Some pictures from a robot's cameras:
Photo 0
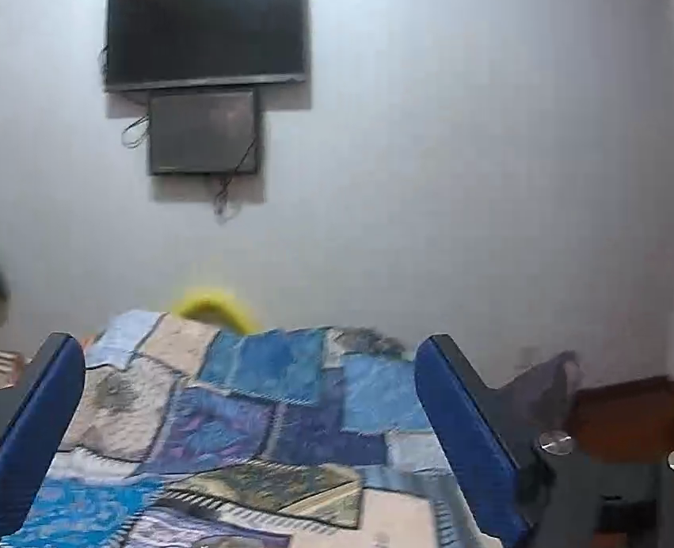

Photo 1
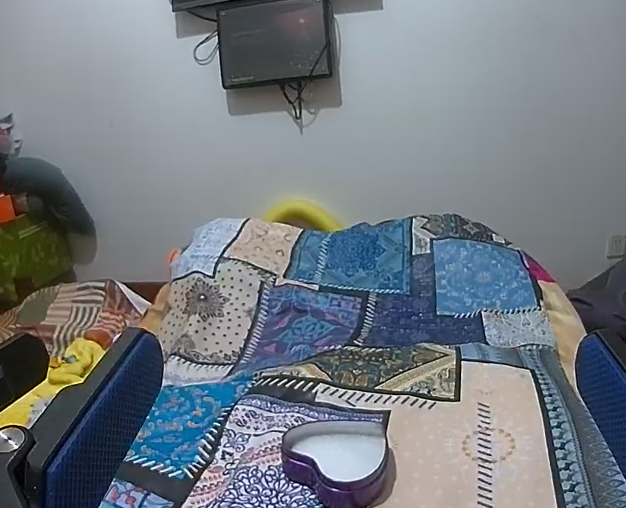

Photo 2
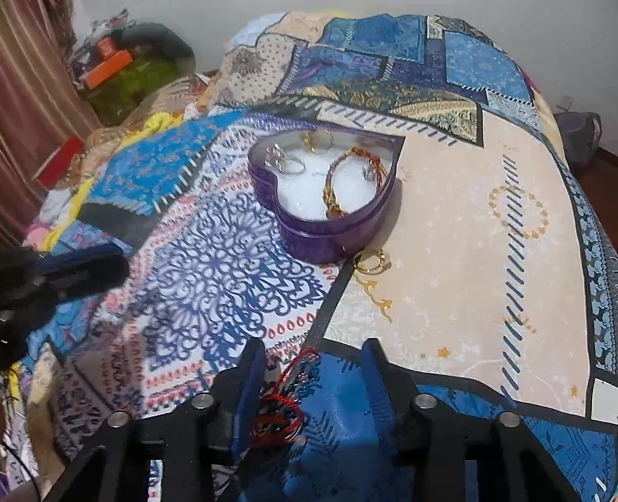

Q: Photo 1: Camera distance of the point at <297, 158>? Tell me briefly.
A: 1.766 meters.
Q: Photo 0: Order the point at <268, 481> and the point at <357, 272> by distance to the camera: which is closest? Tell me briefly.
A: Looks like the point at <268, 481>.
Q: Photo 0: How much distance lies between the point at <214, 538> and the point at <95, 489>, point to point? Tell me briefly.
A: Approximately 0.197 meters.
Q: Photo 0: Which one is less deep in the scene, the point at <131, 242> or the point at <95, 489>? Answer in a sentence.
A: The point at <95, 489> is closest.
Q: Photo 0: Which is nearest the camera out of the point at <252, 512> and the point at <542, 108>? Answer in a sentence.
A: That would be the point at <252, 512>.
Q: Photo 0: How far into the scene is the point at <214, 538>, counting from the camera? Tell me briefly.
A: About 0.446 meters.
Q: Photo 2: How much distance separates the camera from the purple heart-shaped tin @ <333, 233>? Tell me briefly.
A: 0.149 meters.
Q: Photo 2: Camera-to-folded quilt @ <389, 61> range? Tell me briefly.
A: About 0.511 meters from the camera.
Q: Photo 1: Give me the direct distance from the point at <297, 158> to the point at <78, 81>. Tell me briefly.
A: Roughly 0.997 meters.
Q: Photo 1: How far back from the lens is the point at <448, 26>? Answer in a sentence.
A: Its depth is about 1.518 meters.
